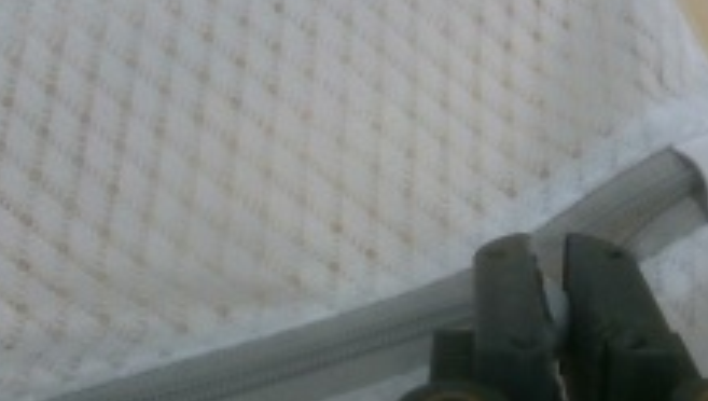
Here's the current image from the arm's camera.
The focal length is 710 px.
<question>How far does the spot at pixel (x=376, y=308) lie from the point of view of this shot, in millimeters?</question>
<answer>142 mm</answer>
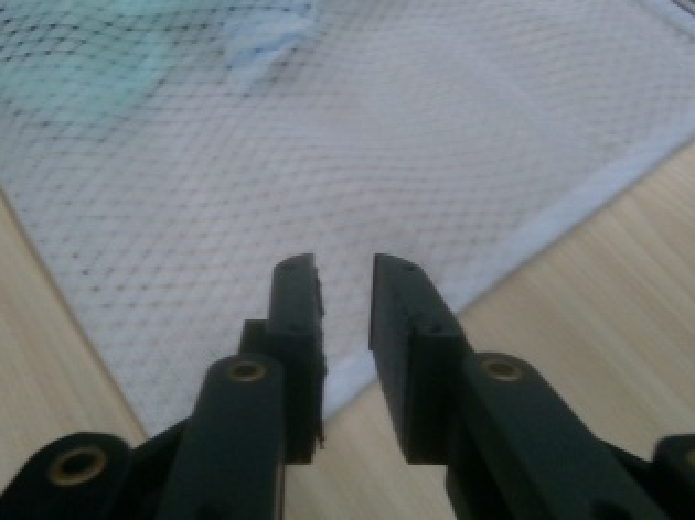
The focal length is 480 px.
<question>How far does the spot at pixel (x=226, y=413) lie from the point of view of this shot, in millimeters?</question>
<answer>60 mm</answer>
